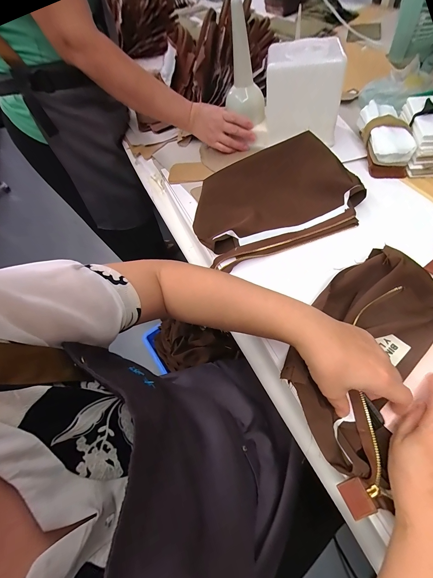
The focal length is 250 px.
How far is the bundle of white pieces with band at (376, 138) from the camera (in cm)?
52.3
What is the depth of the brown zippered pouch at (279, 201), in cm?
46.5
